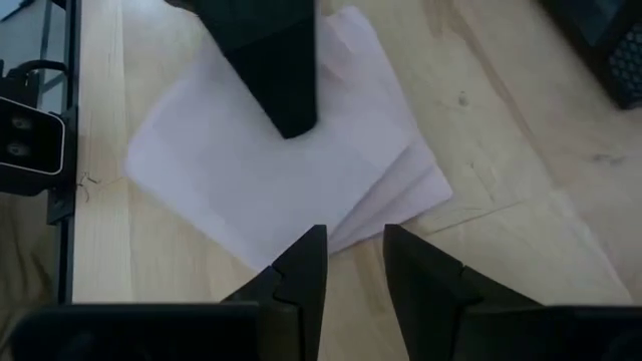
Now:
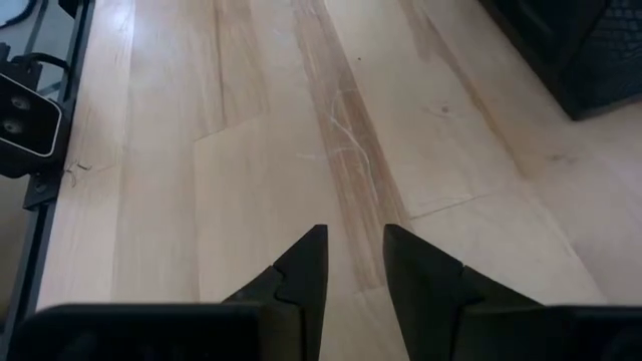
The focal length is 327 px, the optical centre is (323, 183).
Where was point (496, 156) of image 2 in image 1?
[522, 158]
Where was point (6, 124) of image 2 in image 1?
[11, 148]
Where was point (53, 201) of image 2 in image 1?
[72, 215]
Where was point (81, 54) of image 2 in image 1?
[77, 54]
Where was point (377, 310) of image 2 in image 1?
[392, 335]
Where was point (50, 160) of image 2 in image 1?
[61, 177]
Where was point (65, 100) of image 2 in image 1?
[68, 108]
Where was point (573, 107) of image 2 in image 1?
[623, 94]
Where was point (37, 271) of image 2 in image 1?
[67, 287]
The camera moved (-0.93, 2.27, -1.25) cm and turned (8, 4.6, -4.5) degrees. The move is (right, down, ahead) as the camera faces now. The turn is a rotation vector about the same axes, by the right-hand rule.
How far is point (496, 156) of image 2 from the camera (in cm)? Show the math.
Same point in image 1: (522, 158)
Lens distortion: small
With the camera's turn undone = (522, 158) rotated by (-8, -4.6, 4.5) degrees = (488, 218)
Parallax in y = 218 - 156 = 62 px
Pixels from centre = 218 - 183 = 35 px
Depth = (focal length * move down - pixels from centre * move ahead) / parallax = (327 * 2.27 - 35 * (-1.25)) / 62 = (742.29 - (-43.75)) / 62 = 786.04 / 62 = 12.7 cm
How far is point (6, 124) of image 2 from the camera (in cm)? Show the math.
Same point in image 1: (11, 148)
Lens distortion: small
With the camera's turn undone = (11, 148) rotated by (-8, -4.6, 4.5) degrees = (-37, 166)
Parallax in x = -37 - 6 = -43 px
Pixels from centre = -37 - 323 = -360 px
Depth = (focal length * move right - pixels from centre * move ahead) / parallax = (327 * (-0.93) - (-360) * (-1.25)) / (-43) = (-304.11 - 450) / (-43) = -754.11 / (-43) = 17.5 cm
